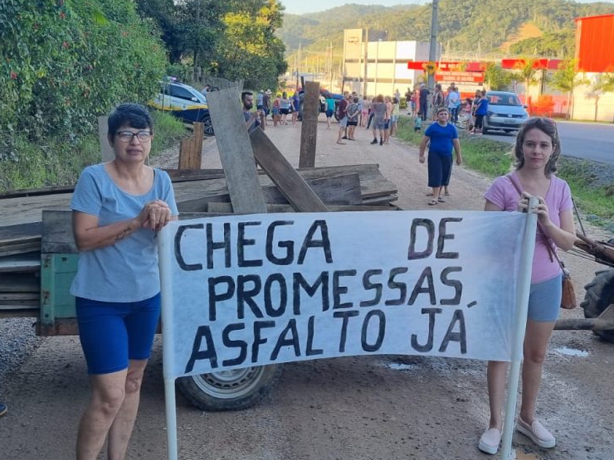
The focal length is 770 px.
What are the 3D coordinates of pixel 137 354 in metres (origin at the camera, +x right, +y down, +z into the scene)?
(-0.79, 0.58, 3.68)

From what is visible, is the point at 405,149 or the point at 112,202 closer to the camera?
the point at 112,202

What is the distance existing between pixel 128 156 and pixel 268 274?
98 cm

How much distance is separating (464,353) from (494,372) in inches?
9.6

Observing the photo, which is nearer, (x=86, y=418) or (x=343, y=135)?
(x=86, y=418)

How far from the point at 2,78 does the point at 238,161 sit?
18.5 ft

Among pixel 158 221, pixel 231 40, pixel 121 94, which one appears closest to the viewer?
pixel 158 221

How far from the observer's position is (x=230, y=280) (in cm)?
389

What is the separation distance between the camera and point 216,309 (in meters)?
3.88

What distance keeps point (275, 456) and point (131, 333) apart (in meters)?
1.17

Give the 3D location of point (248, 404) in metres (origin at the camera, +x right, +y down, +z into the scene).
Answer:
(-0.36, 1.07, 4.84)

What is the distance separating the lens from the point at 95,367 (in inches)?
138

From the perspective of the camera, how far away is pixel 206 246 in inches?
148

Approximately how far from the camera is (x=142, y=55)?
19.6 meters

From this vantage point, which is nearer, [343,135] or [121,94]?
[121,94]

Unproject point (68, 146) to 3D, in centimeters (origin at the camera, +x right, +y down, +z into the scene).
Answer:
(-444, -157, 1444)

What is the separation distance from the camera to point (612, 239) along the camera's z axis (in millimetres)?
6914

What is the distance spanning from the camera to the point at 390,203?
5960 mm

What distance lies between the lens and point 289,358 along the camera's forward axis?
4159 mm

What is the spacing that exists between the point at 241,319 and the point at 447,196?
10.5 metres

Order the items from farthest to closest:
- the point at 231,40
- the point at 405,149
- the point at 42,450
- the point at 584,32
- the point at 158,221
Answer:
the point at 584,32, the point at 231,40, the point at 405,149, the point at 42,450, the point at 158,221

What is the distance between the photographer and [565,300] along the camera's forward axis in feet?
16.0

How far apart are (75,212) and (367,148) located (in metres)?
22.5
